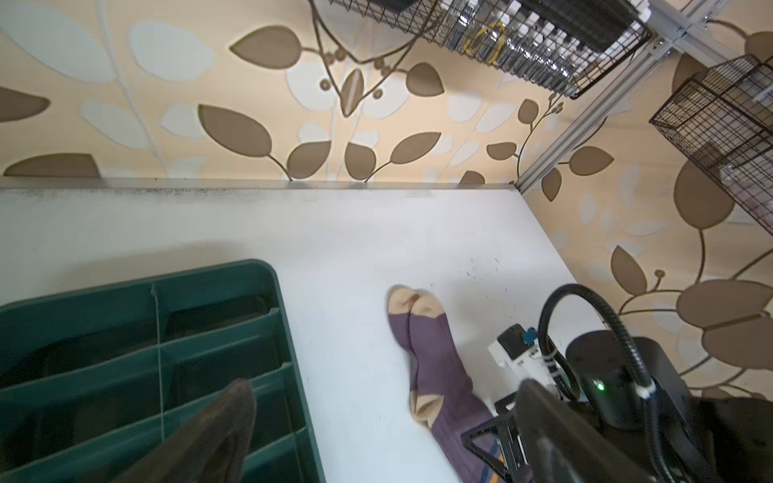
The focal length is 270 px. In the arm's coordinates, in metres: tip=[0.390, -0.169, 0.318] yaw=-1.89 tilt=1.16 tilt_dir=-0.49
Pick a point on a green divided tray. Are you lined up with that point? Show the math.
Green divided tray: pixel (125, 334)
Where the gripper would land if lowered vertically: (293, 445)
Gap right in the image: about -0.200 m
Gap up in the image: about 0.095 m
Image right, in the arm's axes = (cos(yaw), sin(yaw)) = (cos(-1.89), sin(-1.89)) = (-0.314, -0.949)
Image up, in the arm's axes = (-sin(yaw), cos(yaw)) = (0.949, -0.314)
Move = gap right * image right + gap up * image up = -0.200 * (-0.314, -0.949) + 0.095 * (0.949, -0.314) = (0.153, 0.160) m
Goal = tip + move = (0.390, -0.169) + (0.153, 0.160) = (0.543, -0.009) m
Length of the move = sqrt(0.153^2 + 0.160^2) = 0.221 m
Lined up (within 0.02 m)? 0.221 >= 0.02, so no
